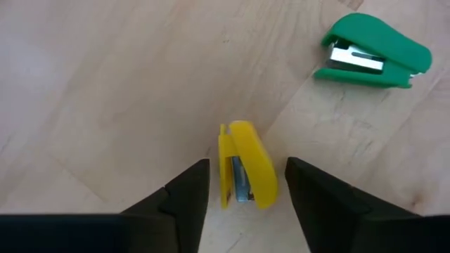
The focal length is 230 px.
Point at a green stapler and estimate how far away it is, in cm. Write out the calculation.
Location: (373, 55)
Opposite edges: (370, 85), (380, 20)
Size in the image = √((380 − 370)² + (85 − 20)²) = 66 px
True size ≈ 2.5 cm
Distance from the camera = focal length × true size / size in the image = 230 × 2.5 / 66 = 8.7 cm
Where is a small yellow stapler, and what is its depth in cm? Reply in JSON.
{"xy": [246, 176], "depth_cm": 9.9}
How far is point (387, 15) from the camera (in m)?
0.104
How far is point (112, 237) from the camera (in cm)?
3.5
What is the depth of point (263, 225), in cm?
11.3
